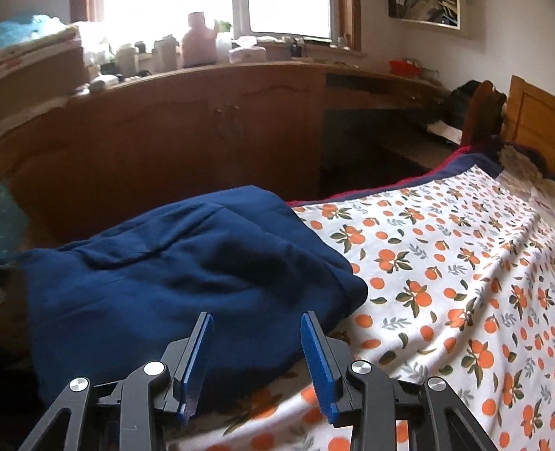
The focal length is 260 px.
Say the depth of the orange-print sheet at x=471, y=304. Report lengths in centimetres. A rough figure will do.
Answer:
Its depth is about 26 centimetres.
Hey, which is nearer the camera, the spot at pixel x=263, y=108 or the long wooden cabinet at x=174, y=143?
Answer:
The long wooden cabinet at x=174, y=143 is nearer the lens.
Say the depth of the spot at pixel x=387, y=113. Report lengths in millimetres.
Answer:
Depth: 1158 millimetres.
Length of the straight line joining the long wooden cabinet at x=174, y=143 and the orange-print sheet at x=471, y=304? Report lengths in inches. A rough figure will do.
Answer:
Estimated: 31 inches.
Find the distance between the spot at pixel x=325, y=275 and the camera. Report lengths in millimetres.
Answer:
253 millimetres, roughly.
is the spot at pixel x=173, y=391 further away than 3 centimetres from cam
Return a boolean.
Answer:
true
